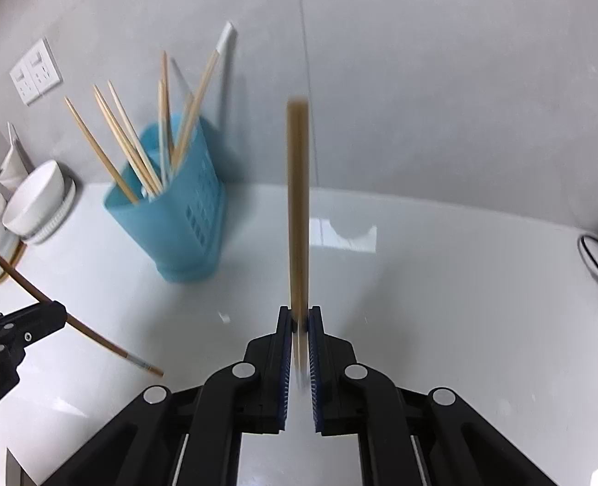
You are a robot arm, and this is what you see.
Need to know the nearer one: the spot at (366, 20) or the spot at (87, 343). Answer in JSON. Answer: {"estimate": "spot at (366, 20)"}
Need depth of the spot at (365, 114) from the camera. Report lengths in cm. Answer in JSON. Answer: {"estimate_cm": 26.1}
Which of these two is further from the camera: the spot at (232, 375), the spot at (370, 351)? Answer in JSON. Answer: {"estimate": "spot at (370, 351)"}
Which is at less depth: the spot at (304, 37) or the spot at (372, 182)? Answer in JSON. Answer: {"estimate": "spot at (304, 37)"}
